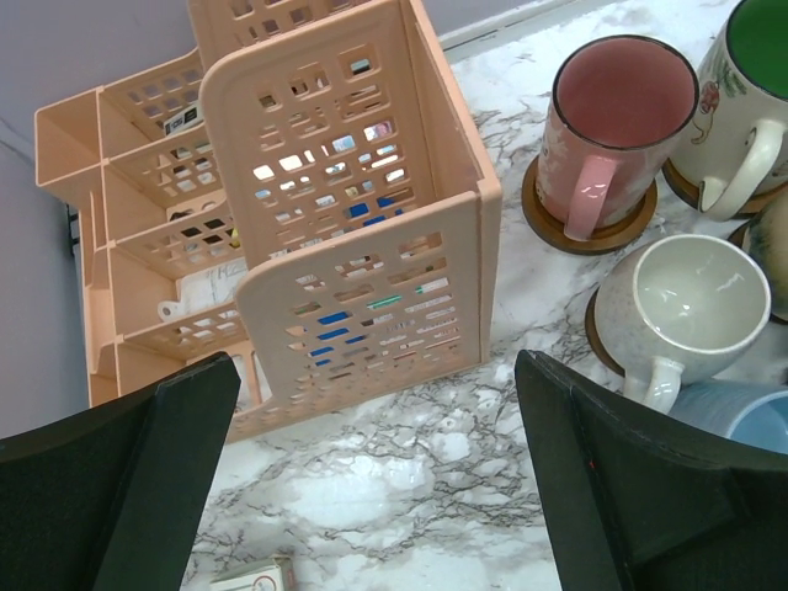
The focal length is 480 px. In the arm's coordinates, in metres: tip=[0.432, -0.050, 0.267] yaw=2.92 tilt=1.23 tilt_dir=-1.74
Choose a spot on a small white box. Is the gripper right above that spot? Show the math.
Small white box: at (280, 573)
Spot straight below the gripper: (440, 431)
Gap right in the image ≈ -0.113 m
Gap up in the image ≈ -0.098 m
Image right, in the arm's axes = (cos(yaw), sin(yaw)) = (cos(2.92), sin(2.92)) = (-0.976, 0.220)
Image up, in the arm's axes = (-sin(yaw), cos(yaw)) = (-0.220, -0.976)
Move = gap right × image right + gap up × image up = -0.113 × (-0.976, 0.220) + (-0.098) × (-0.220, -0.976) = (0.132, 0.071) m
Target = tip + move = (0.432, -0.050) + (0.132, 0.071) = (0.564, 0.021) m
Length of the move = √(0.132² + 0.071²) = 0.150 m
Lined up (within 0.02 m)? 0.150 ≥ 0.02, so no
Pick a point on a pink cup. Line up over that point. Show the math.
Pink cup: at (624, 91)
Spot straight below the gripper: (440, 431)
Gap right in the image ≈ 0.144 m
Gap up in the image ≈ 0.211 m
Image right, in the arm's axes = (cos(yaw), sin(yaw)) = (cos(2.92), sin(2.92)) = (-0.976, 0.220)
Image up, in the arm's axes = (-sin(yaw), cos(yaw)) = (-0.220, -0.976)
Move = gap right × image right + gap up × image up = 0.144 × (-0.976, 0.220) + 0.211 × (-0.220, -0.976) = (-0.187, -0.174) m
Target = tip + move = (0.432, -0.050) + (-0.187, -0.174) = (0.245, -0.224) m
Length of the move = √((-0.187)² + (-0.174)²) = 0.255 m
Lined up before the move (within 0.02 m)? 0.255 ≥ 0.02, so no
